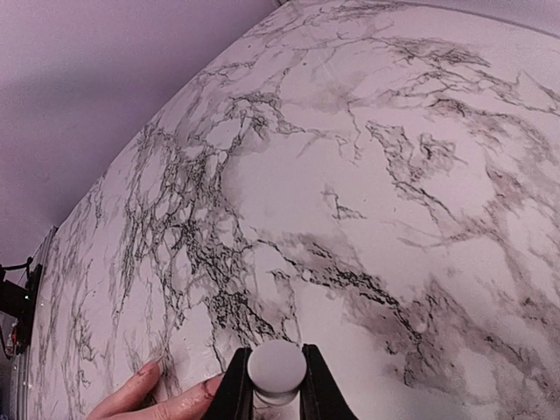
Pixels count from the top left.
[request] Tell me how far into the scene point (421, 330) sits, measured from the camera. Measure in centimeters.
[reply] It's about 11 cm away.
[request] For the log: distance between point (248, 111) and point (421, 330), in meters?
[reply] It's about 0.25 m.
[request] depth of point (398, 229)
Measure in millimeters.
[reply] The depth is 141 mm.
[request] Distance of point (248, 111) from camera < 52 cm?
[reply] yes
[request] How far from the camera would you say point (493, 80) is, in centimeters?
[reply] 15 cm or so.
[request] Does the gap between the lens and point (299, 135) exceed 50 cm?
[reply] no
